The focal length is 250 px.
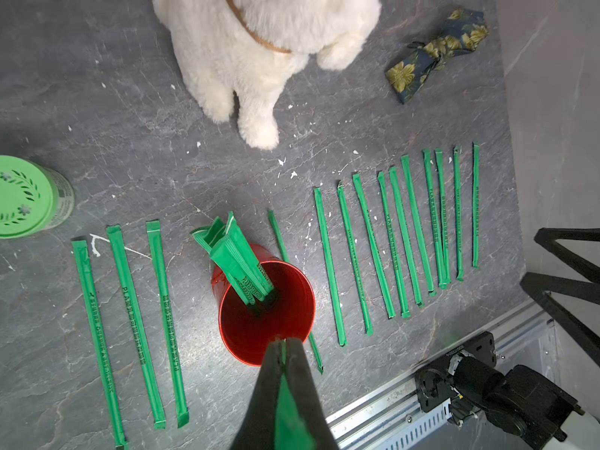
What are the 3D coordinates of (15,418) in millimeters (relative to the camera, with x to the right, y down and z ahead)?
(-297, 189, 250)

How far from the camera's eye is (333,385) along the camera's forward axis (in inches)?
15.89

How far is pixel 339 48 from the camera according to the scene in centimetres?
19.9

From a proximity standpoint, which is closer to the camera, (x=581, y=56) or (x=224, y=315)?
(x=224, y=315)

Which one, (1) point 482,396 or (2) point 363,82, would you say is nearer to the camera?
(2) point 363,82

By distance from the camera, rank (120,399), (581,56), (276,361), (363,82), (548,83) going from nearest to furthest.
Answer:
1. (276,361)
2. (120,399)
3. (363,82)
4. (581,56)
5. (548,83)

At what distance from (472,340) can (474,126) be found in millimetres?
388

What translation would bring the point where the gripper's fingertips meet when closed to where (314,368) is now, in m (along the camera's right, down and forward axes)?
(0.027, 0.155, 0.292)

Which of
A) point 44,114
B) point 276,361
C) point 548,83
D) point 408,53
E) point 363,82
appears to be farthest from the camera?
point 548,83

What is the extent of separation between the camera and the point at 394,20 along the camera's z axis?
1.362 feet

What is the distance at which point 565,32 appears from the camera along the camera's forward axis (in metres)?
0.50

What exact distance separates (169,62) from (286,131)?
0.16m

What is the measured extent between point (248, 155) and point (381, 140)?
22.3cm

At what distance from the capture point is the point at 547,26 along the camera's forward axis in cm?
51.5

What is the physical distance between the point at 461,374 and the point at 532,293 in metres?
0.33

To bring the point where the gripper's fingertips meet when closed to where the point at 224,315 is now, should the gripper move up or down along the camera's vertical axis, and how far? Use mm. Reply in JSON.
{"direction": "down", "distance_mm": 40}

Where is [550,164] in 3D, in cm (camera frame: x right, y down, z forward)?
(53.2, -12.2, 57.0)

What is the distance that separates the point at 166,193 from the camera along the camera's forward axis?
294 mm

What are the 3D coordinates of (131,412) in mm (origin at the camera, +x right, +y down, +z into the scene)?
(-200, 208, 293)

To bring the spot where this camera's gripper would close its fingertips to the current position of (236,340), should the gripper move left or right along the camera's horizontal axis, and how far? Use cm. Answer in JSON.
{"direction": "left", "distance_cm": 5.7}

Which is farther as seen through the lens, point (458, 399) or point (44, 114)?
point (458, 399)

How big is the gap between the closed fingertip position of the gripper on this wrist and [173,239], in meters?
0.25

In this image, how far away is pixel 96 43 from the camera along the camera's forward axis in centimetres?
25.6

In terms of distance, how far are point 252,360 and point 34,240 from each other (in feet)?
0.84

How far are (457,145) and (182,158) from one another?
0.48 meters

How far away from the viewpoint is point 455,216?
1.620 feet

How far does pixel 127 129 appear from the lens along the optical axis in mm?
274
